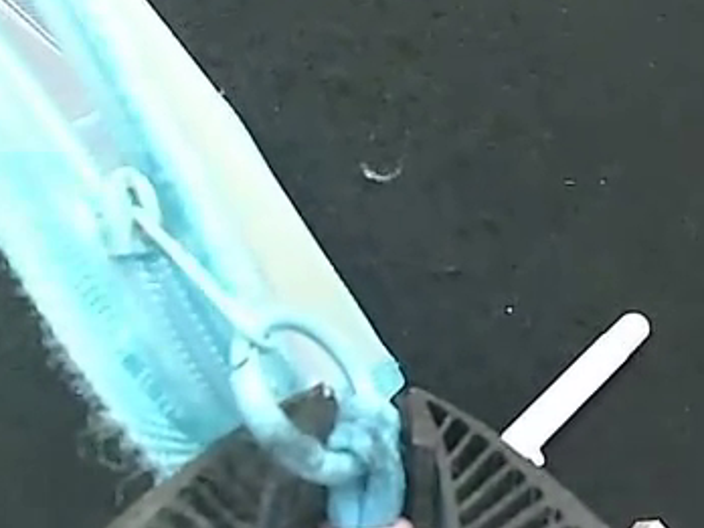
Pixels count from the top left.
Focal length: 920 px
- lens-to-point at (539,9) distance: 37 cm
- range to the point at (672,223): 35 cm
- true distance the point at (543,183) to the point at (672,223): 5 cm
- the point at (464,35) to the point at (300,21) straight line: 6 cm
